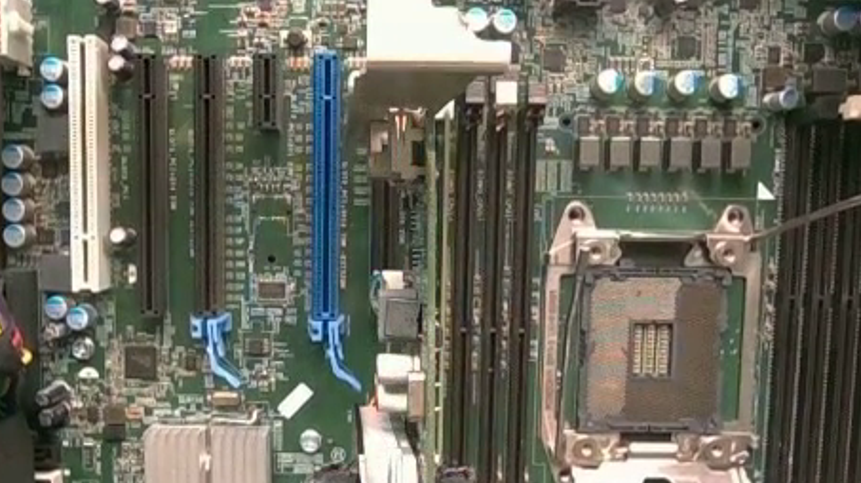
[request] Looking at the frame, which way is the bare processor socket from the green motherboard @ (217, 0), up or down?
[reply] down
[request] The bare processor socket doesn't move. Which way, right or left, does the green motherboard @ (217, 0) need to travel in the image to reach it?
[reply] right
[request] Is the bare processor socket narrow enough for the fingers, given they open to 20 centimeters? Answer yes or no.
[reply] yes
